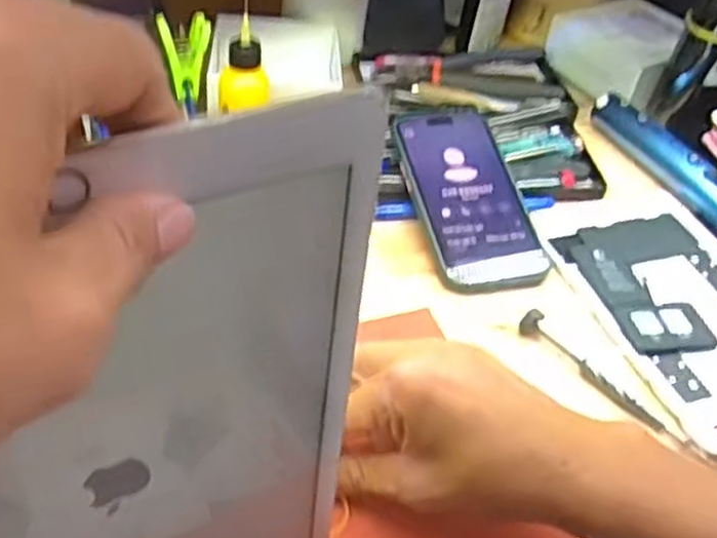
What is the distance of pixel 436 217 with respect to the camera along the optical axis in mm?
533

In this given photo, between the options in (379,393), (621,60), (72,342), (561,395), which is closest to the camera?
(72,342)

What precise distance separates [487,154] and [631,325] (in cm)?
15.5

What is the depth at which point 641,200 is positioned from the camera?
1.972 ft

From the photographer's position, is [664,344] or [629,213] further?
[629,213]

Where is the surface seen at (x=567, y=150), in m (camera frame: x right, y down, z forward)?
(0.154, -0.087, 0.612)

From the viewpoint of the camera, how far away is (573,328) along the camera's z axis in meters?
0.504

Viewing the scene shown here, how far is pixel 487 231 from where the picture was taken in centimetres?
53.4

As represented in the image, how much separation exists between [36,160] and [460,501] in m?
0.262

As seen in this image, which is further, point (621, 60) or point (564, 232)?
point (621, 60)

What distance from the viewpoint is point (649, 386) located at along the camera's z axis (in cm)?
47.2

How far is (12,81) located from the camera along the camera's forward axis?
0.119 meters

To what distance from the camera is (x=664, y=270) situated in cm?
53.9

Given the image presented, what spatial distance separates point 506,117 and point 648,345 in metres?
0.241

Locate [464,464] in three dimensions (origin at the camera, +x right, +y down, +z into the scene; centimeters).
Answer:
(4.3, 8.2, 33.4)

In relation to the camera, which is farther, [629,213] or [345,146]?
[629,213]

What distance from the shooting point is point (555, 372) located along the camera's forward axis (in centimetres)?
47.8

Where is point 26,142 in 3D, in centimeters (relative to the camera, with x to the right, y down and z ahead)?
(-5.2, -2.0, 12.2)

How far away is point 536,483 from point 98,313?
0.795 feet

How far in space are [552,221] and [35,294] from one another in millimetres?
489

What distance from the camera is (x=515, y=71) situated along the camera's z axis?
0.710m

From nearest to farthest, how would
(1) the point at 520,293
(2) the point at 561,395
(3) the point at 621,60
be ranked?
(2) the point at 561,395 < (1) the point at 520,293 < (3) the point at 621,60

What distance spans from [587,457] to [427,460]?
2.55 inches
